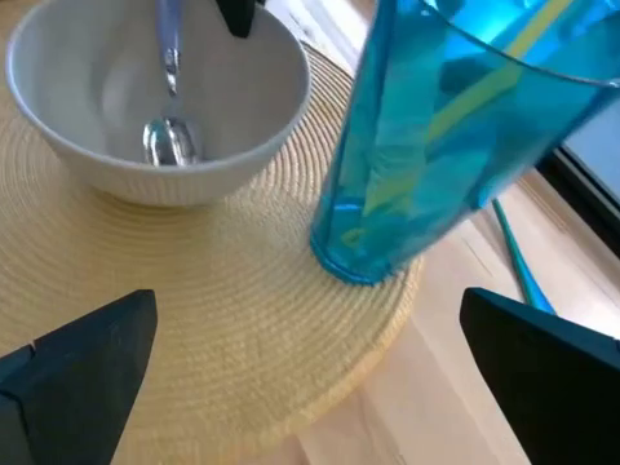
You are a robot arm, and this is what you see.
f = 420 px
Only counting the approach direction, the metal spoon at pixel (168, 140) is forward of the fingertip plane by 6.6 inches.
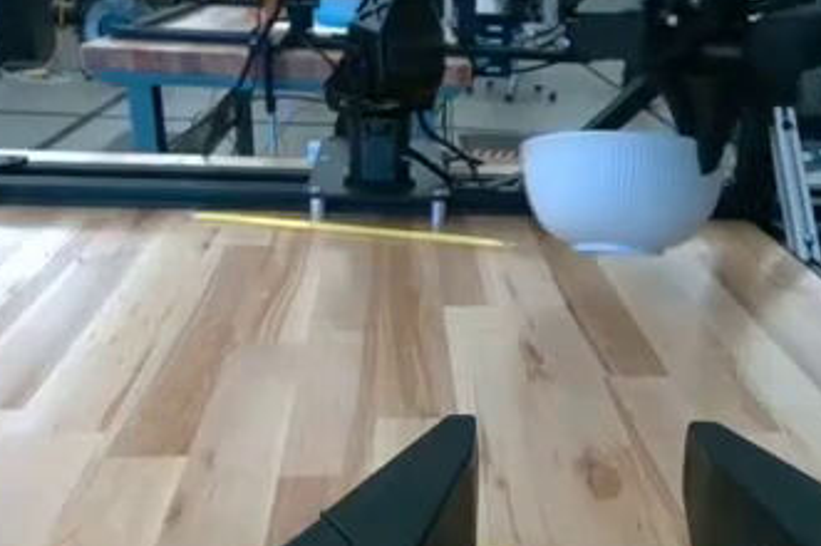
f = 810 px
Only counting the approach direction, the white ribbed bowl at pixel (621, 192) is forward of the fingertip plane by 16.4 inches.
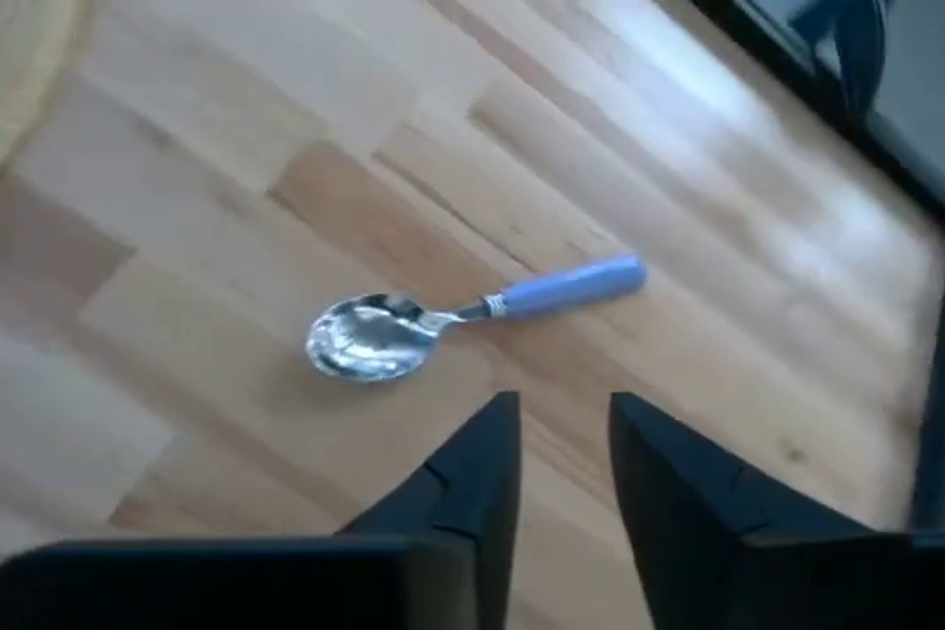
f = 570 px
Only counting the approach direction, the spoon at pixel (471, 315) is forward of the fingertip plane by 5.4 inches.
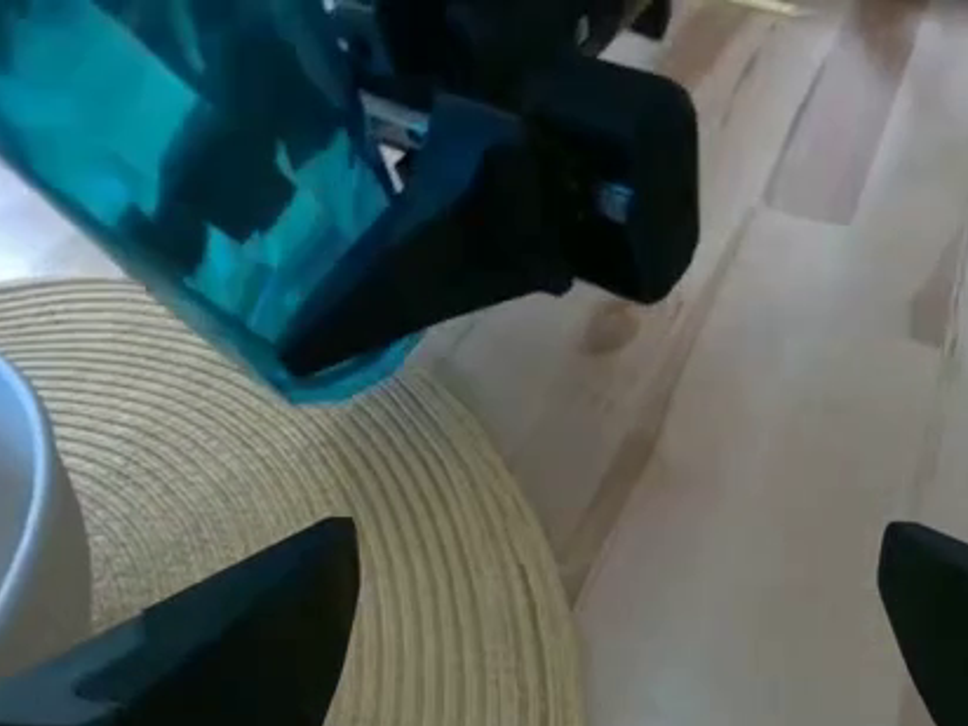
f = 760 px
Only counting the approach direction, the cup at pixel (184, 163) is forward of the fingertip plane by 3.0 inches.
